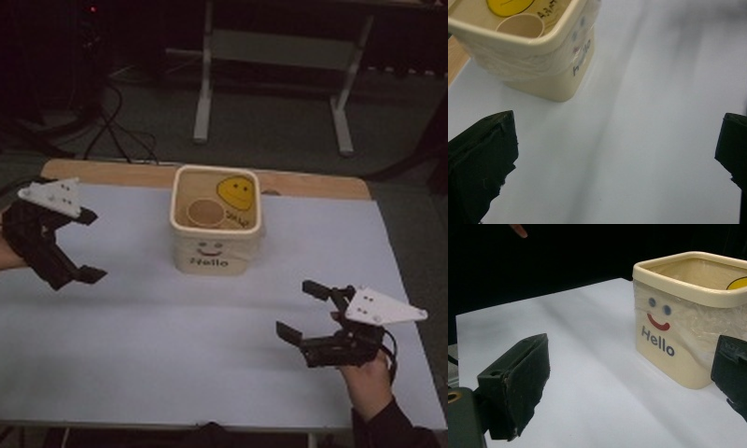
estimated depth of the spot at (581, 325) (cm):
44.9
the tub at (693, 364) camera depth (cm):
26.0
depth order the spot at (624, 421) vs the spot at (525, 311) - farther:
spot at (525, 311)
